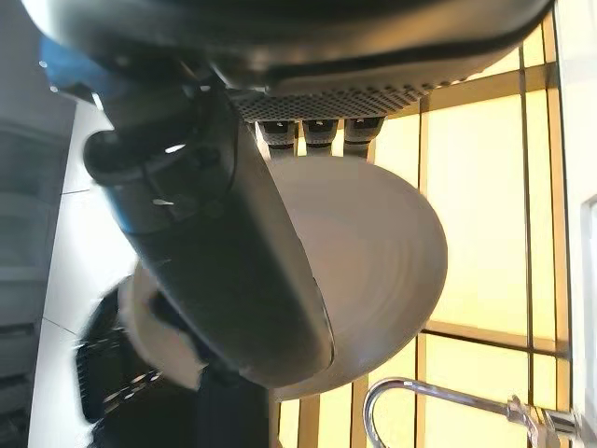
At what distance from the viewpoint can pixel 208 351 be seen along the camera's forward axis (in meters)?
0.156

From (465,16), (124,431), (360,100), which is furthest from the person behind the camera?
(124,431)

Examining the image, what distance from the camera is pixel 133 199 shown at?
54 millimetres

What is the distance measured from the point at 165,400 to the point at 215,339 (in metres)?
0.103

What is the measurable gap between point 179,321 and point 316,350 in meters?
0.096

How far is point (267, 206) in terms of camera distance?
0.200 ft

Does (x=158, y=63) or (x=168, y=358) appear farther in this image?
(x=168, y=358)

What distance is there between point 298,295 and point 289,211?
9.3cm

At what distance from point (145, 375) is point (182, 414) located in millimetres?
31

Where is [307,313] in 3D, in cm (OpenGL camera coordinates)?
(0.3, -2.3, -8.1)

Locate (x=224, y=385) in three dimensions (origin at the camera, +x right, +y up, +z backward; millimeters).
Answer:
(-31, -64, -118)

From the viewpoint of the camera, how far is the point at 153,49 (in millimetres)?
47

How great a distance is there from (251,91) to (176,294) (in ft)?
0.162

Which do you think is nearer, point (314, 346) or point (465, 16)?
point (465, 16)

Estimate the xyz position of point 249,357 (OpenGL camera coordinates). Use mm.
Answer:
(-14, -37, -84)

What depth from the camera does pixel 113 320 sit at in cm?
15.6

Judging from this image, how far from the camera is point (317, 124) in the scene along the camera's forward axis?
142 mm

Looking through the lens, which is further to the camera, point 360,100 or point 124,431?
point 124,431

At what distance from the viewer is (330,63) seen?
0.157 feet

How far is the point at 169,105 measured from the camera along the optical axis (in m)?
0.050

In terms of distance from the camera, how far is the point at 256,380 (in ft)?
0.313

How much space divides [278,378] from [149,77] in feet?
0.300

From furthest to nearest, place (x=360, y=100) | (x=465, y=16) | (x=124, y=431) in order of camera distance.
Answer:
(x=124, y=431)
(x=360, y=100)
(x=465, y=16)
